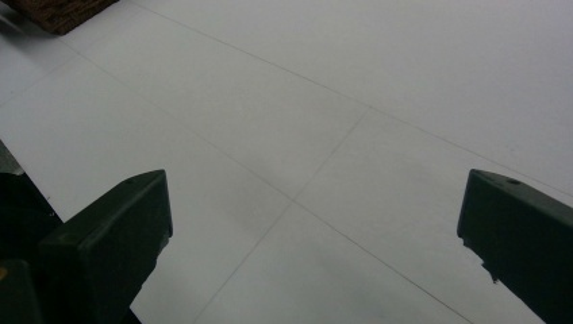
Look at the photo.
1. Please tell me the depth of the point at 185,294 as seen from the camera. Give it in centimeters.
16.8
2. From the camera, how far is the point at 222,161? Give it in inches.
8.4
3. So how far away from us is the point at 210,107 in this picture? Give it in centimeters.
24.5
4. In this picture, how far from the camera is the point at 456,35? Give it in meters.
0.248
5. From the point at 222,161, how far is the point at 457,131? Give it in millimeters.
165
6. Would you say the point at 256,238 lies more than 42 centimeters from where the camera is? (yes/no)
no
